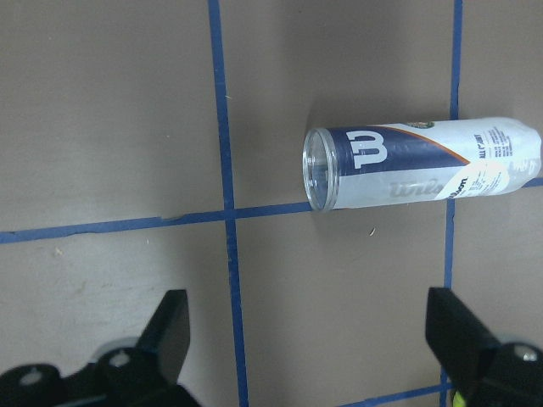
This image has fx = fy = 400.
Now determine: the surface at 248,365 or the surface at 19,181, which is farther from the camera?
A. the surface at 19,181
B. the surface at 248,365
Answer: B
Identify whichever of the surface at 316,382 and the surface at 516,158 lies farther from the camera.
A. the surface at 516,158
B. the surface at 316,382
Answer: B
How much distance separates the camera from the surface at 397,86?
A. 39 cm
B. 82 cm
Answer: A
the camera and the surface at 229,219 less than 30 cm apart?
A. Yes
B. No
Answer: B
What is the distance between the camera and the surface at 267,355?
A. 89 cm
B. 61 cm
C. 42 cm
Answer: C
